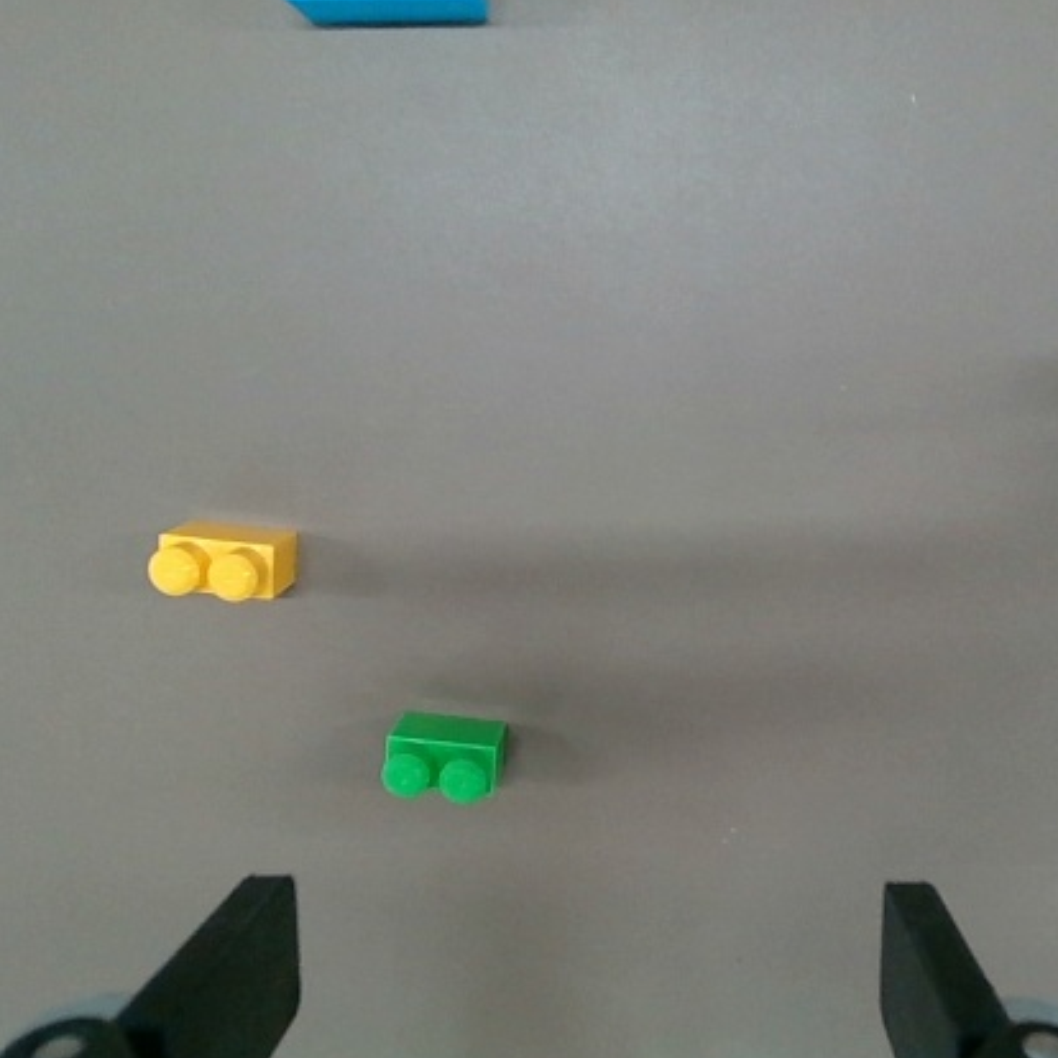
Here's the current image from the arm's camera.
Seen from the camera, the green two-stud brick lies at a depth of 56 centimetres.
The distance separating the green two-stud brick at (453, 757) and the yellow block at (203, 555) is roughly 18 centimetres.
The length of the green two-stud brick is about 6 centimetres.
